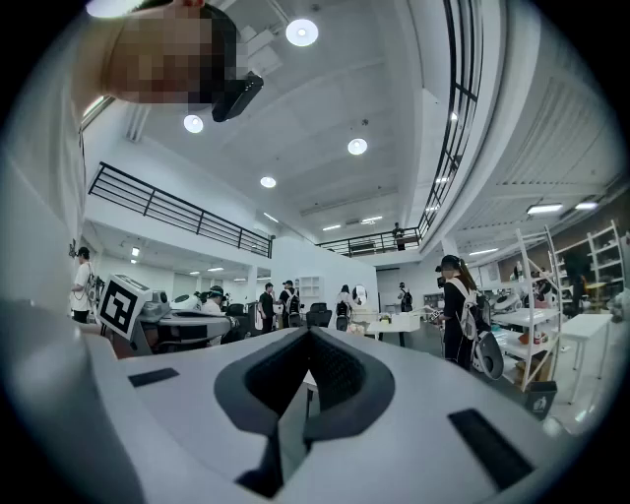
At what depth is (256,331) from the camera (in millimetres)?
3916

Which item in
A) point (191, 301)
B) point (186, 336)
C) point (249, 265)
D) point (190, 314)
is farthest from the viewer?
point (249, 265)

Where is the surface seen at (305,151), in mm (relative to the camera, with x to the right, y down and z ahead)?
(-266, -3512, 4506)

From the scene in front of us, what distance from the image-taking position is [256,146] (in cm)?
409.3

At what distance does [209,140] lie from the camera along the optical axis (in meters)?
3.48

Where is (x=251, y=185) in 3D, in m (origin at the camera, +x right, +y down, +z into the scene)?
(-2.581, -2.836, 5.628)

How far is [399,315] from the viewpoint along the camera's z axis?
1.84 metres

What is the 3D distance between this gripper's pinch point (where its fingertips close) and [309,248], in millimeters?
5119

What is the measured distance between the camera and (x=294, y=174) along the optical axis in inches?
216.16

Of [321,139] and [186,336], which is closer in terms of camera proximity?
[186,336]

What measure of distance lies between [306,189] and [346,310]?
5.23m

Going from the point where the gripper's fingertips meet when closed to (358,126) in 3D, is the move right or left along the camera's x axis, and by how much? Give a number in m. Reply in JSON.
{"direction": "right", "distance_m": 1.376}

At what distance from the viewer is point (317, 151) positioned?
14.865 ft

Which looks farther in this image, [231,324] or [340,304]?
[340,304]

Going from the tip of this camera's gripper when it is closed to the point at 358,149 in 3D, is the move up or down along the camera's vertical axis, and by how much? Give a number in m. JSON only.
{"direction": "up", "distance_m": 2.828}

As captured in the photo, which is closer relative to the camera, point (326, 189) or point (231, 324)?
point (231, 324)

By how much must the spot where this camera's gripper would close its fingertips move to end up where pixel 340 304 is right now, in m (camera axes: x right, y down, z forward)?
(0.703, 1.287, 3.627)

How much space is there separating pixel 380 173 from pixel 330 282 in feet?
15.86

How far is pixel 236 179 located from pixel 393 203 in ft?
24.79

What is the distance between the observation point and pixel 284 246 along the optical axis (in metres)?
5.72

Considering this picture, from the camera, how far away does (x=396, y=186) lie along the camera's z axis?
6038 millimetres

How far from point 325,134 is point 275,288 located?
5.58 meters

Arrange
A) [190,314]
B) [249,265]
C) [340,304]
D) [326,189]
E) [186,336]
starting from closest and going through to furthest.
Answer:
[186,336], [190,314], [340,304], [249,265], [326,189]

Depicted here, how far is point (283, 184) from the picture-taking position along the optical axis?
19.479 ft

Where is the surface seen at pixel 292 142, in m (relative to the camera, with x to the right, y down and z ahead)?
(-0.667, -3.615, 4.149)

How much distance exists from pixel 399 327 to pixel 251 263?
466.1 centimetres

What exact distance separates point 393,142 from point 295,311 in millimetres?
6026
